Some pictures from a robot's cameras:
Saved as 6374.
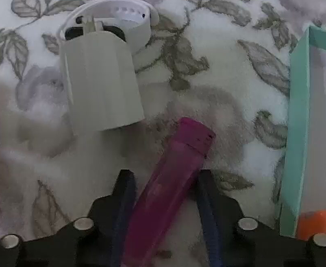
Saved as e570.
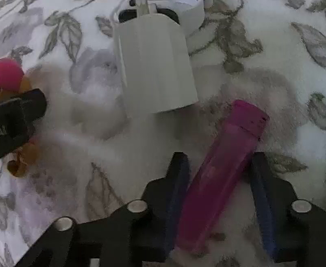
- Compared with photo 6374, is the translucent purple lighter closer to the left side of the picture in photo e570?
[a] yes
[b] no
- b
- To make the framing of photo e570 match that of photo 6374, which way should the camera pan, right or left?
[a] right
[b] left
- a
